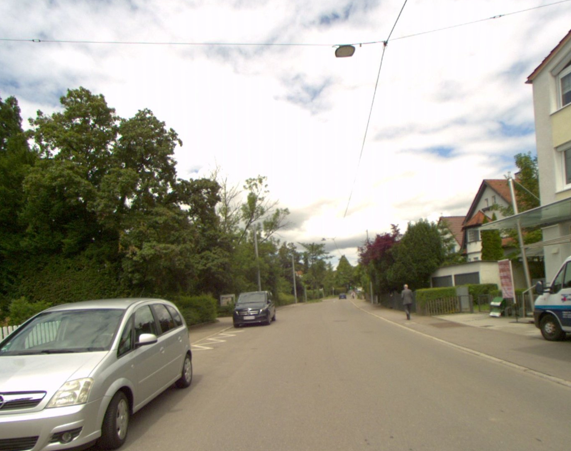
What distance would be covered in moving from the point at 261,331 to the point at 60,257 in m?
9.47

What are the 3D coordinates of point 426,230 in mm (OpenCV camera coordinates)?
(9930, 474, 26941)

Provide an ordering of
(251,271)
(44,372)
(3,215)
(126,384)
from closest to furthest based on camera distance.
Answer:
(44,372)
(126,384)
(3,215)
(251,271)

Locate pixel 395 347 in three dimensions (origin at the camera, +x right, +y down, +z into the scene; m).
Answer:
(3.26, 3.58, 10.65)

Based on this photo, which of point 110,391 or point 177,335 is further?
point 177,335

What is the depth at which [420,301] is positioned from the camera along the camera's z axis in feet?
65.0

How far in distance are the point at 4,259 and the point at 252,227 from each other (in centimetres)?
2798

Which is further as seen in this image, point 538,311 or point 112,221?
point 112,221

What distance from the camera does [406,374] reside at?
703 centimetres

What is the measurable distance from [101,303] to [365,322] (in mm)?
12835

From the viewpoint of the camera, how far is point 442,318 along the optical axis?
17558 mm

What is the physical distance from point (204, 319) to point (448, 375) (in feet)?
54.7

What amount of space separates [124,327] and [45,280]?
589 inches

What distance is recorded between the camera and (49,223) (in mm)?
17138

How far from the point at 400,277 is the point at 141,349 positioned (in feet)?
78.3

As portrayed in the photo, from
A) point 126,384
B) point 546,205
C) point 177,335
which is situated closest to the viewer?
point 126,384

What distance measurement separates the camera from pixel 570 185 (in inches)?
548

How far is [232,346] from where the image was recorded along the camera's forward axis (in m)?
12.3

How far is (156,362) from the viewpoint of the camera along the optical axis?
15.9 feet

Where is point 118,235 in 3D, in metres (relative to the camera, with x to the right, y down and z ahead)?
(-8.06, 0.59, 18.52)

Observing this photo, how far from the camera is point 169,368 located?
17.6ft

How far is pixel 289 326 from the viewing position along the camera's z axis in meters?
18.3

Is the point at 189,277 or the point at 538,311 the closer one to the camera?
the point at 538,311
